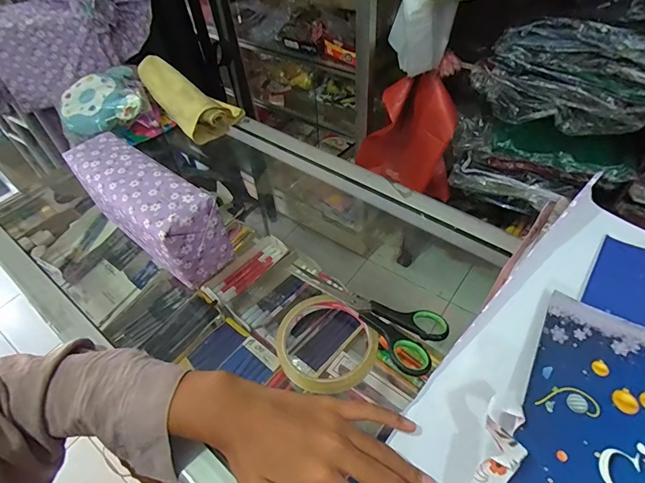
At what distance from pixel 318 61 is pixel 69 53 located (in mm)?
828

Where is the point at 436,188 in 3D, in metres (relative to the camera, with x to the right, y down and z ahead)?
(0.339, -0.159, 1.155)

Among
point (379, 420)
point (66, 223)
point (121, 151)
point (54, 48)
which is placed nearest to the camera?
point (379, 420)

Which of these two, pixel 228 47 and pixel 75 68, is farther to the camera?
pixel 228 47

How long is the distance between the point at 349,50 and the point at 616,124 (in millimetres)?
735

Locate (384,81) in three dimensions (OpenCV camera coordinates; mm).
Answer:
(195, -502, 1208)

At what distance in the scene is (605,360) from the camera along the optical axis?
1.021 ft

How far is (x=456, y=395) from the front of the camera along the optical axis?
1.003ft

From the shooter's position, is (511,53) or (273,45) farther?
(273,45)

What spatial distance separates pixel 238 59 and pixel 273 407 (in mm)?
1238

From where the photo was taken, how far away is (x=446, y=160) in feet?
3.908

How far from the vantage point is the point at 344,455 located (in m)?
0.250

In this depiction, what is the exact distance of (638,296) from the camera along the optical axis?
0.352 metres

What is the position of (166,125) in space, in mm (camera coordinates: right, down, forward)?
(-241, -178, 595)

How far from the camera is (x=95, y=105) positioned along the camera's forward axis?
56.8 centimetres

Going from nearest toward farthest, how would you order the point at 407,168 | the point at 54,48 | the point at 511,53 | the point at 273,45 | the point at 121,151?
the point at 121,151 < the point at 54,48 < the point at 511,53 < the point at 407,168 < the point at 273,45

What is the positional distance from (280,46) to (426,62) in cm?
67.0

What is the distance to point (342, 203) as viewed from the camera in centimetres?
156.0

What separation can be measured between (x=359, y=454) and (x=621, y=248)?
0.331m

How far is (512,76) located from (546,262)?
727mm

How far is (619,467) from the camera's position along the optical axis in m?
0.264

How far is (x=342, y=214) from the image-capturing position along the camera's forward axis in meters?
1.587

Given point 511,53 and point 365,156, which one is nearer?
point 511,53
